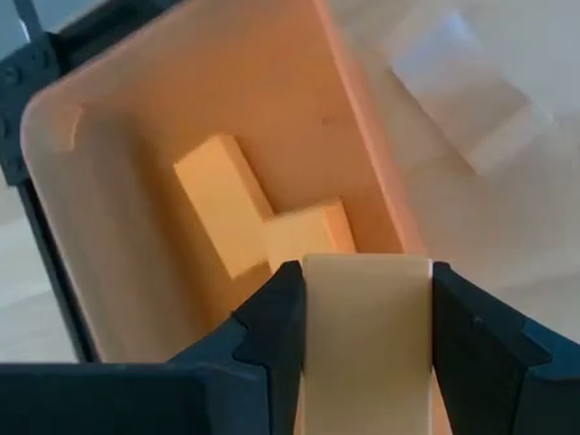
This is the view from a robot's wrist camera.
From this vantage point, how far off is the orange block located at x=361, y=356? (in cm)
9.3 cm
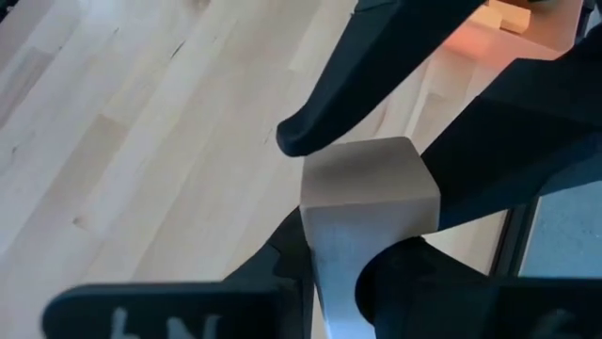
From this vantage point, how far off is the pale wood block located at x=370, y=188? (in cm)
7.5 cm
